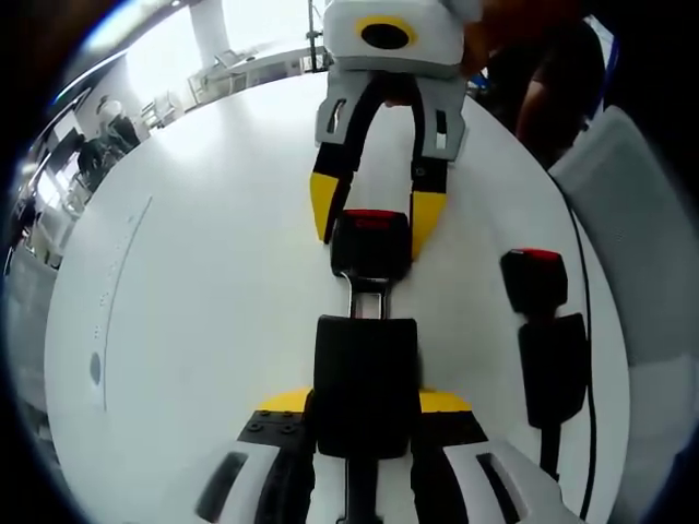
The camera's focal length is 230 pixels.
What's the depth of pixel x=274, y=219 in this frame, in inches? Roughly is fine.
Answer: 7in
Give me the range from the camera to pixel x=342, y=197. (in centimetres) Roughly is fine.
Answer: 15cm
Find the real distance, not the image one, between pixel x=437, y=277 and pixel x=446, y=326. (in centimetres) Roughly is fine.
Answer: 3cm
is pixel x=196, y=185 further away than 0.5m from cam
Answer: no
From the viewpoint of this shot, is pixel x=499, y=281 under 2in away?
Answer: no
